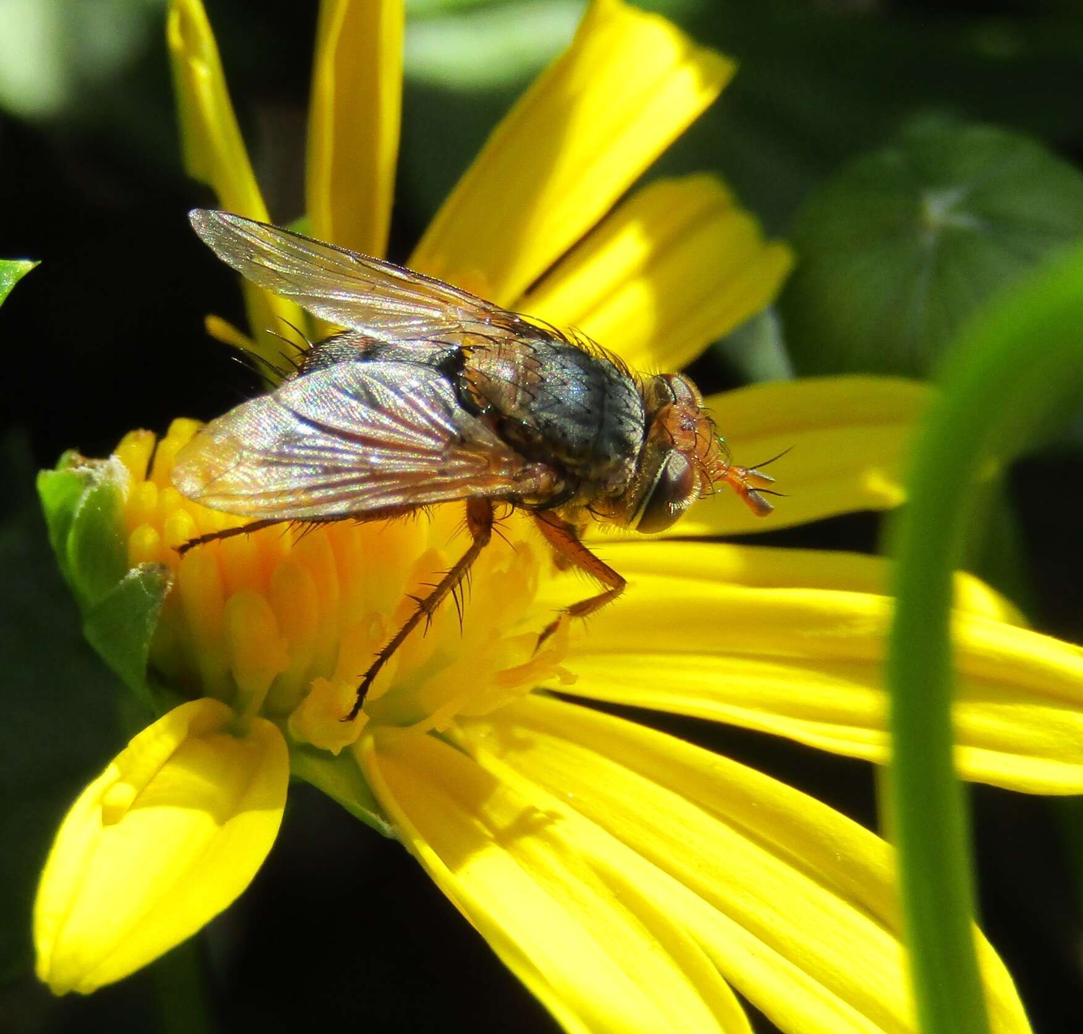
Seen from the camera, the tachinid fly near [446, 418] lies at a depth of 48 mm.
